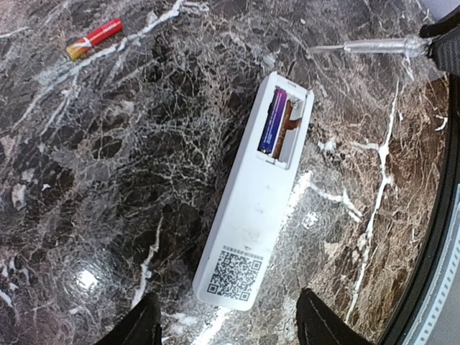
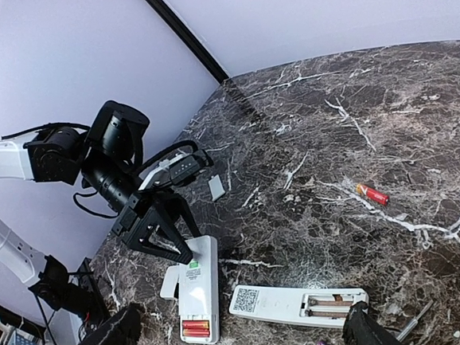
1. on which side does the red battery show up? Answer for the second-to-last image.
left
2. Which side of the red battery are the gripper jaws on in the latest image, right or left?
left
